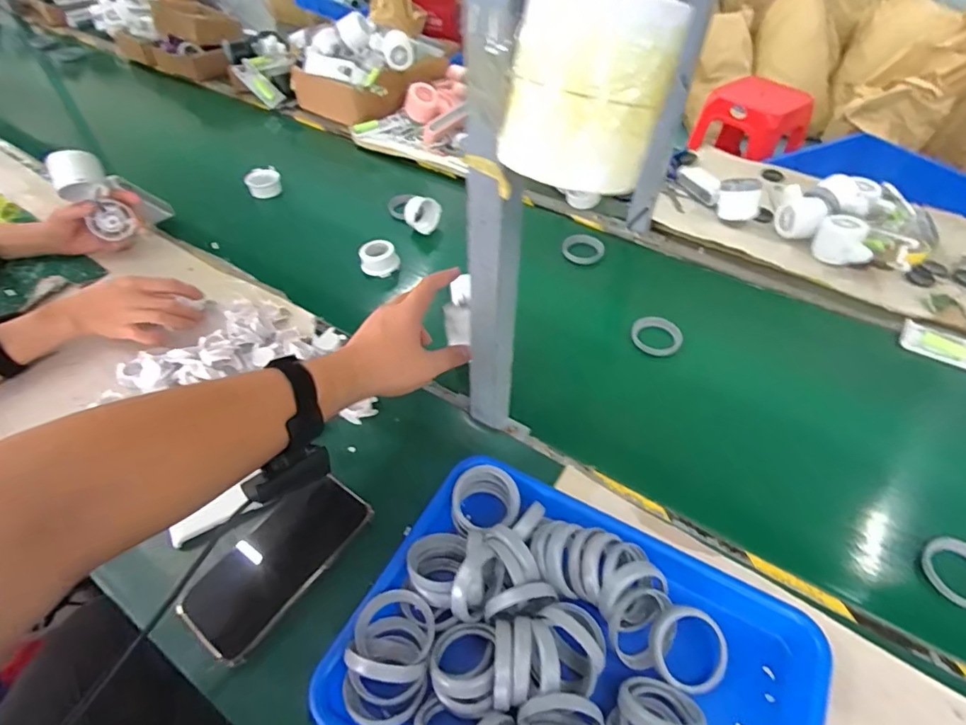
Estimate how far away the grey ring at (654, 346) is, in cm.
65.5
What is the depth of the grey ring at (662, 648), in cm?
38.5
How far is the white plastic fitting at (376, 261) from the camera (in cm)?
73.9
